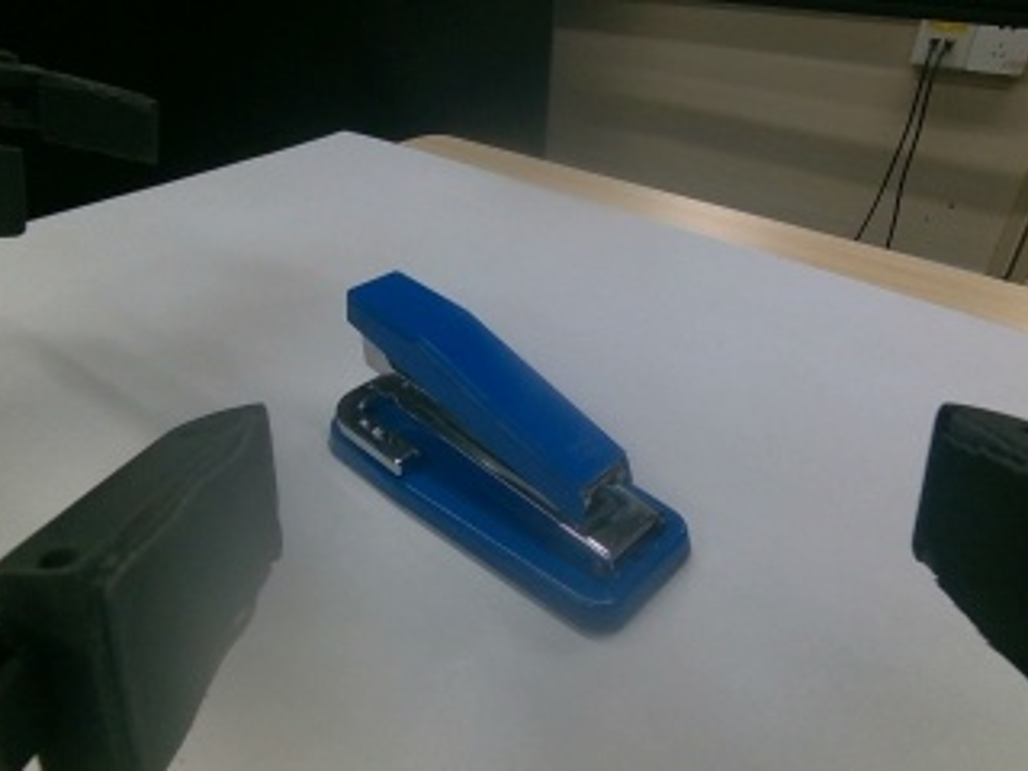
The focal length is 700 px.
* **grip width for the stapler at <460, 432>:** 5.9 cm.
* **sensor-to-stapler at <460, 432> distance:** 23.0 cm.
